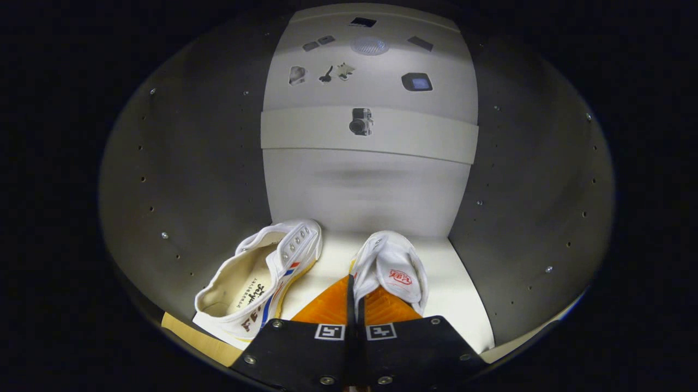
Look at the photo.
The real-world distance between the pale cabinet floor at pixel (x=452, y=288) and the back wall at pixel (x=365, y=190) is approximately 8 in.
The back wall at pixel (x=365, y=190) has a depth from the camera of 10 in.
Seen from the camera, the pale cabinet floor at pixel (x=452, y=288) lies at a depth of 7 in.
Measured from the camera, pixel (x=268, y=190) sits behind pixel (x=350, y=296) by 7 in.
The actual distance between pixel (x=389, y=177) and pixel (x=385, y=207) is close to 2 in.
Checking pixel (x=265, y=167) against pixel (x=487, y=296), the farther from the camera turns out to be pixel (x=265, y=167).
